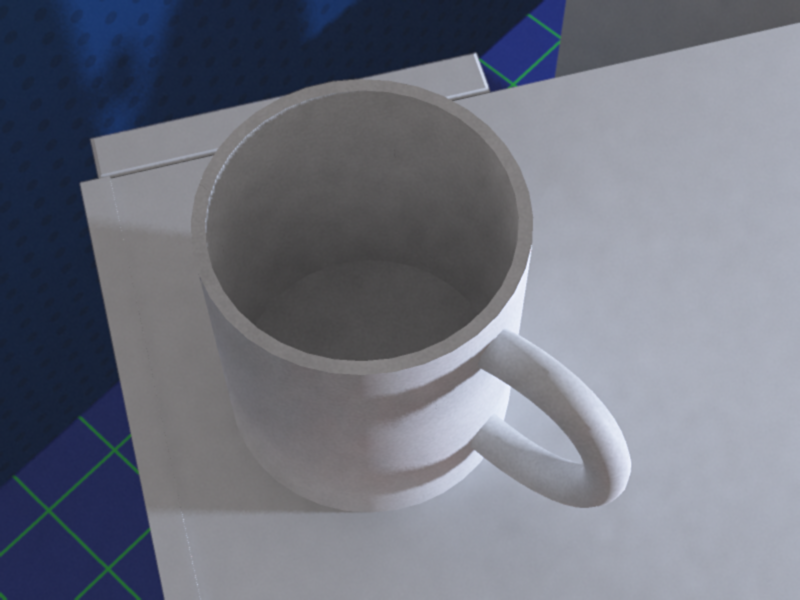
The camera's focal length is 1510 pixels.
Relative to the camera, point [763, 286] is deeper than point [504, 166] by 3.0 in.
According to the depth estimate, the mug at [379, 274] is 15.5 in from the camera.
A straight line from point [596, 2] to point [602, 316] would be 7.9 in long.
